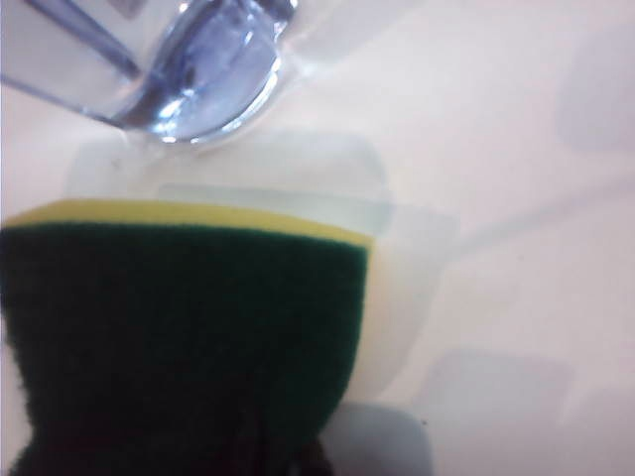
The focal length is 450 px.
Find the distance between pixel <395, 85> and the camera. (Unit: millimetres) Approx. 100 mm
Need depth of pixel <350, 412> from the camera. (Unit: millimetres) Approx. 98 mm
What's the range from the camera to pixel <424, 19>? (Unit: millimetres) Approx. 99 mm
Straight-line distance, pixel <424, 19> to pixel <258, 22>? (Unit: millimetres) Approx. 39 mm
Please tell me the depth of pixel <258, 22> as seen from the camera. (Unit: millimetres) Approx. 108 mm
